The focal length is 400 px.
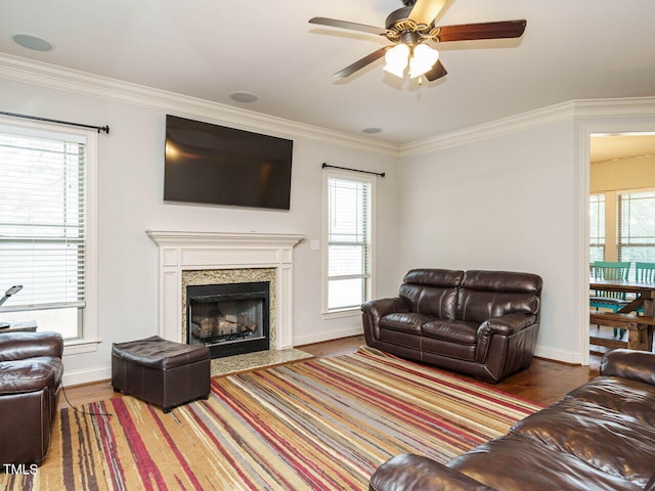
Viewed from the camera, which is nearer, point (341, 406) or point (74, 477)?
point (74, 477)

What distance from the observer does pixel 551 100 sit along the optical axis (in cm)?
412

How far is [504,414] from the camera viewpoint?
115 inches

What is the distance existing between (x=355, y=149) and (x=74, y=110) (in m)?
3.35

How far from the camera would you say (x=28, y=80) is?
3.29 metres

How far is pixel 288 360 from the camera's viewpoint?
13.9 ft

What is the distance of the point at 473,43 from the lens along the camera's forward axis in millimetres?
2934

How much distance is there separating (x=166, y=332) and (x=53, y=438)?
144 cm

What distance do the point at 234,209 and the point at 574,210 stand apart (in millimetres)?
3656

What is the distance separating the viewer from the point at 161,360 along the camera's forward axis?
291cm

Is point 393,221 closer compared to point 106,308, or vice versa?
point 106,308

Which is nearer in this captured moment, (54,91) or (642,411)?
(642,411)

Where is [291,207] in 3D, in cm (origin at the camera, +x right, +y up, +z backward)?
(-45, 48, -493)

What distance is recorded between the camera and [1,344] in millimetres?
2592

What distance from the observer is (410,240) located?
5922 mm

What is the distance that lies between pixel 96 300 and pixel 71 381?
2.34 ft

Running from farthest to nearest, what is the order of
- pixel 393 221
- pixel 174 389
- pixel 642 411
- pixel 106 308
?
pixel 393 221 → pixel 106 308 → pixel 174 389 → pixel 642 411

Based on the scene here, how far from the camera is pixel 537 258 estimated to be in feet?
14.7

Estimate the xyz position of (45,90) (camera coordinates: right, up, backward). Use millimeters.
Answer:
(-2393, 1316, -3375)

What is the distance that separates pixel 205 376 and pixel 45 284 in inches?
64.0

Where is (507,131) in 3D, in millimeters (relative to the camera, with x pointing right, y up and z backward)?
(2156, 1370, -4773)

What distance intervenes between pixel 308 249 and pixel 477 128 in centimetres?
262

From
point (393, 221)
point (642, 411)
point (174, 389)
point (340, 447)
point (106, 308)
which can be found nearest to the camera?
point (642, 411)
